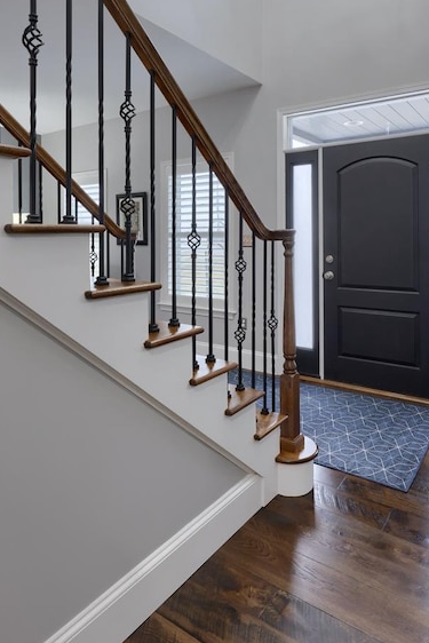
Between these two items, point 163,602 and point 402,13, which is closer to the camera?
point 163,602

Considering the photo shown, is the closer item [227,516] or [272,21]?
[227,516]

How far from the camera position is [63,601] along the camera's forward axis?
60.4 inches

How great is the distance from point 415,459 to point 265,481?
3.27 ft

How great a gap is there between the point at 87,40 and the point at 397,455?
11.3 feet

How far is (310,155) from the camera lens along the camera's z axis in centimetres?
387

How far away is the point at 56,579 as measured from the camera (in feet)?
4.93

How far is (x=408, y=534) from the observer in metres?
2.23

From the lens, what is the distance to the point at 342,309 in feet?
13.0

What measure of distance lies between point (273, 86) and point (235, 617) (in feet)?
12.2

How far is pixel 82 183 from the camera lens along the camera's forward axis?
19.1ft

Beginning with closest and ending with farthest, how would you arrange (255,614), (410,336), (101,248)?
1. (101,248)
2. (255,614)
3. (410,336)

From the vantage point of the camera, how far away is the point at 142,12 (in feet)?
8.92

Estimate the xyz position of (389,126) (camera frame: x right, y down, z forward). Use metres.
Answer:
(1.40, -1.56, 3.57)

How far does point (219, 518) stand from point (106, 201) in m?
4.22

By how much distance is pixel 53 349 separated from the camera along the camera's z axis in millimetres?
1360

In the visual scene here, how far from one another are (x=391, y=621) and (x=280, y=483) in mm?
785

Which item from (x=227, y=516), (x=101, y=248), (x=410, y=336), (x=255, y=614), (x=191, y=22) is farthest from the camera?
(x=410, y=336)

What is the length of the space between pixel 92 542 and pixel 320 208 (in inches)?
122

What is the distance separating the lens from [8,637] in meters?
1.41

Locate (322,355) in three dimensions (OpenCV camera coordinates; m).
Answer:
(0.91, 0.24, 4.14)

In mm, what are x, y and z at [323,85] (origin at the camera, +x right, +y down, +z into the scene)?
(895, -1945, 3636)

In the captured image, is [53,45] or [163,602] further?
[53,45]
